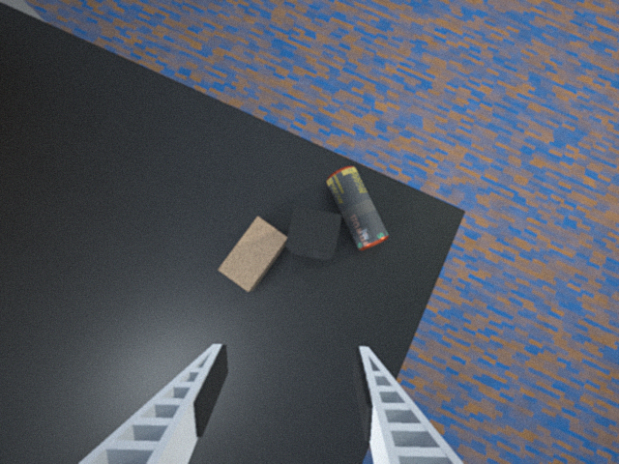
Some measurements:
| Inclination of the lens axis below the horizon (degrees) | 82 |
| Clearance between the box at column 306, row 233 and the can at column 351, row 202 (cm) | 2.5 |
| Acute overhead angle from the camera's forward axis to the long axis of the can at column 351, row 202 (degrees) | 27 |
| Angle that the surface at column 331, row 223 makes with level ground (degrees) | 0 |
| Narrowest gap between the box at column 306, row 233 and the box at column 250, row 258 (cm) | 0.9 |
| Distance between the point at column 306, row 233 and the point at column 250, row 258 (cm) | 14.8 |
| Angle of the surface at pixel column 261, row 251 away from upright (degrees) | 90 |
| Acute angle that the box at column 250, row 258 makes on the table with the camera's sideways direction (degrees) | 55 |
